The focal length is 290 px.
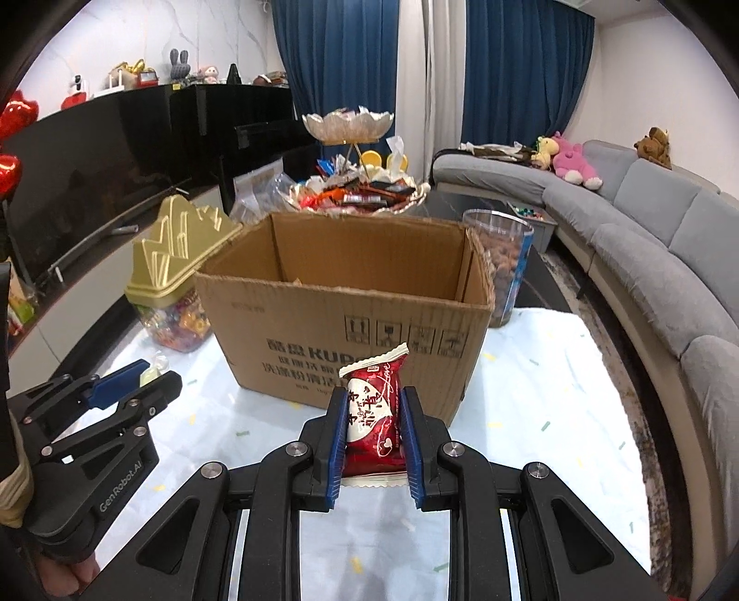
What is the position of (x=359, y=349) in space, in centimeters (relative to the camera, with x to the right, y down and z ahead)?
(-1.1, 2.2, 20.4)

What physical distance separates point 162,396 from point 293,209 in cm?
40.8

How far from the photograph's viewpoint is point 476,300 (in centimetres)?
21.6

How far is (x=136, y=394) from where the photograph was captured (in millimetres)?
112

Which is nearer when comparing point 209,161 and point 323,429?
point 323,429

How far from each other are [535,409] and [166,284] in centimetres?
45.5

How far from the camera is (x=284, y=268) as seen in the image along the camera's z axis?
349 millimetres

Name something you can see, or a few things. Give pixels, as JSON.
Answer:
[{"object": "striped cuff", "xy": [14, 490]}]

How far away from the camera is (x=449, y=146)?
7.045 feet

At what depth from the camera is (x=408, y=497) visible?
0.677 feet

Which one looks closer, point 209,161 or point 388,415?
point 388,415

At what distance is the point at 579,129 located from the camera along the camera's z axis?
5.602ft

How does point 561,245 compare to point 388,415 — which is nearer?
point 388,415

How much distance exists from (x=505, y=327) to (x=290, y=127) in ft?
7.370

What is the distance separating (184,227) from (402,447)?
380 mm

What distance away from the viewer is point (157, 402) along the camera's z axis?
4.78 inches

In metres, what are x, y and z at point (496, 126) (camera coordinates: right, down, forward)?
(1.080, -1.695, 1.929)

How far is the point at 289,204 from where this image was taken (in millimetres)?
460
